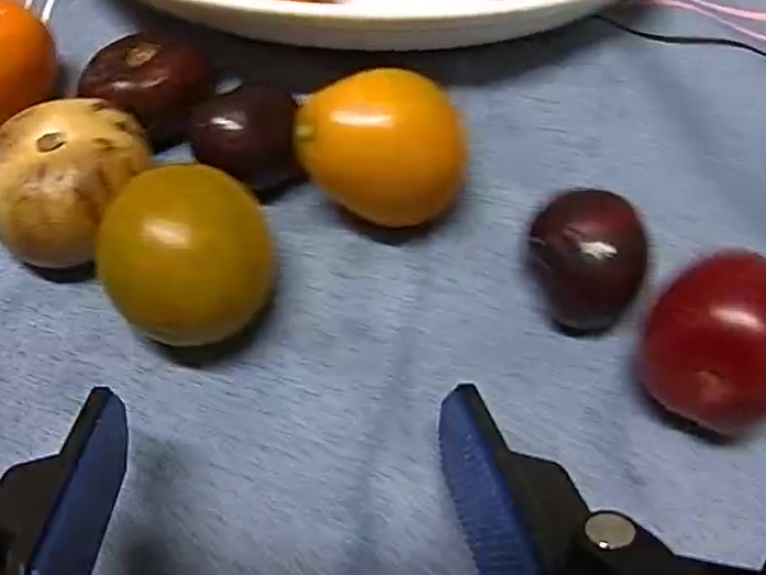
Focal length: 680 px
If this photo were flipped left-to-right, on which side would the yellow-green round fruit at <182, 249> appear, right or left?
right
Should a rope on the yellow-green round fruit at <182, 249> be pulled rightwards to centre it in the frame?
yes
